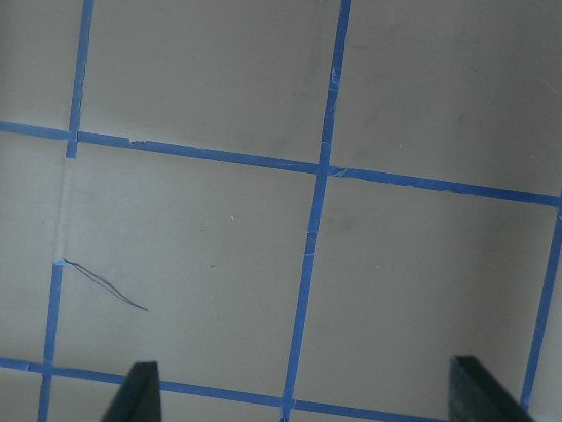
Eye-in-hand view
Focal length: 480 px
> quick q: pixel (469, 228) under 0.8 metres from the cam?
yes
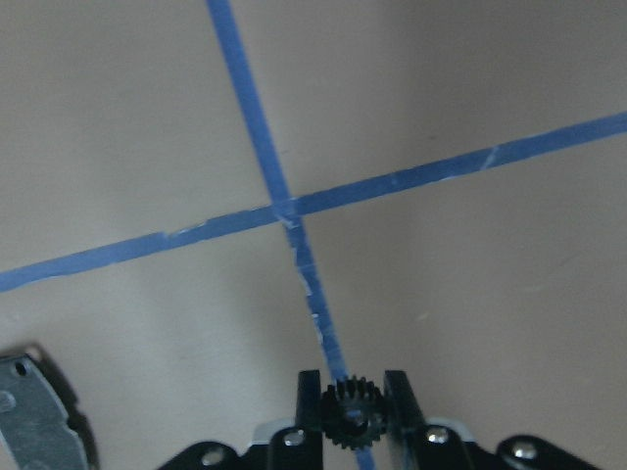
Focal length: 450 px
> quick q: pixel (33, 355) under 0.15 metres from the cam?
no
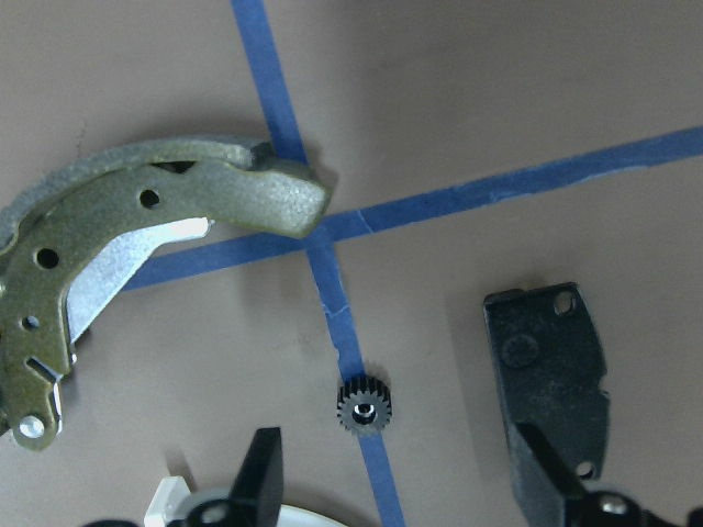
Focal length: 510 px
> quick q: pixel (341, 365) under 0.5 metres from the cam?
yes
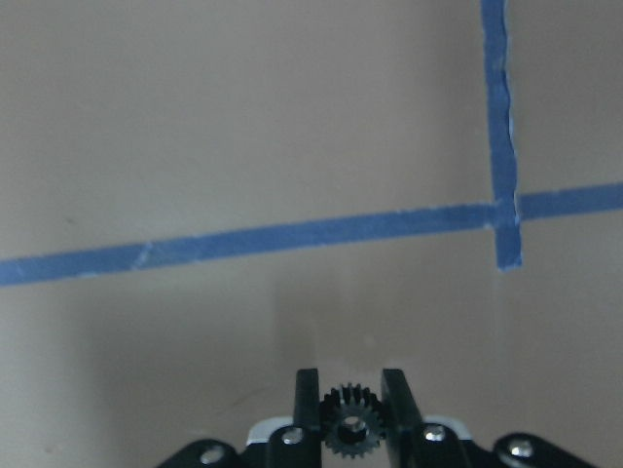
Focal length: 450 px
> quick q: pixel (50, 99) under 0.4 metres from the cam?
yes
